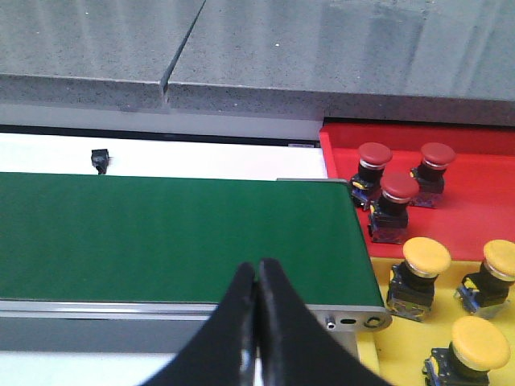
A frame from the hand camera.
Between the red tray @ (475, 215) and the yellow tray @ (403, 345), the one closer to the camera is the yellow tray.
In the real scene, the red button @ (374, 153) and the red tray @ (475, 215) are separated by 15.5cm, point to point.
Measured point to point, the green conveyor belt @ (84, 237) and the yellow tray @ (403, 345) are 29.1cm apart.
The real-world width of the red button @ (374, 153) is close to 3.5cm.
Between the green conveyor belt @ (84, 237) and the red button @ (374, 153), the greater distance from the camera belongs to the red button.
